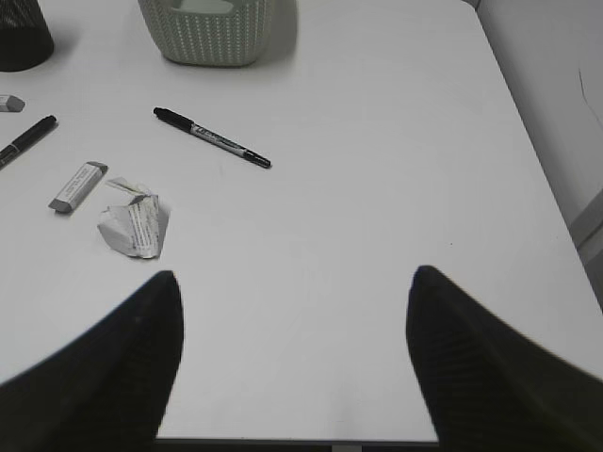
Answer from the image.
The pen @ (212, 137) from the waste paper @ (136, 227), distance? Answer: 12.6 cm
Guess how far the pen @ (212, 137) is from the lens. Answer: 46.0 cm
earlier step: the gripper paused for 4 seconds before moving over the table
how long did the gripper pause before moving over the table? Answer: it paused for 4 seconds.
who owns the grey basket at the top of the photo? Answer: the photo can't tell me who owns the basket.
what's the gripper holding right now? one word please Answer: nothing
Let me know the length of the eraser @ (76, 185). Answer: 5.7 cm
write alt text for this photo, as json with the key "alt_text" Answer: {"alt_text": "a white table with black markers, a crumpled bit of white material and a grey basket, seen past two blurry dark gripper fingers"}
